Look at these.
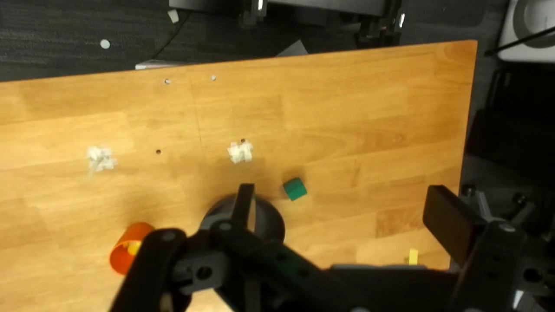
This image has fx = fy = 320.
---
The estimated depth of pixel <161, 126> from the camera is 582 mm.
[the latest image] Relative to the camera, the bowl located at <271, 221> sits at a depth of 665 mm.
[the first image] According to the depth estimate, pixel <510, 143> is 1439 mm from the camera.
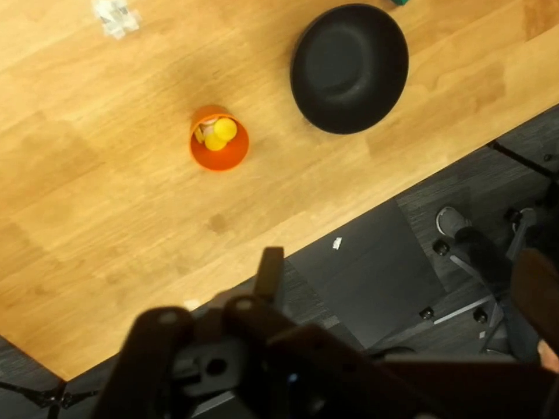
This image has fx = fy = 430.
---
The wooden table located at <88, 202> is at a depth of 636 mm.
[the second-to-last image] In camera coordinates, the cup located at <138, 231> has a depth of 605 mm.
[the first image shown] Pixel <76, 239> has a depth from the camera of 616 mm.
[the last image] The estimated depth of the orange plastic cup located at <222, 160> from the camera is 588 mm.
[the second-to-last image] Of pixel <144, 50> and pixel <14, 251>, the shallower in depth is pixel <14, 251>.
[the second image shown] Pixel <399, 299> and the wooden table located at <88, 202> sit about 942 mm from each other.
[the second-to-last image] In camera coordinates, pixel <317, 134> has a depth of 650 mm.
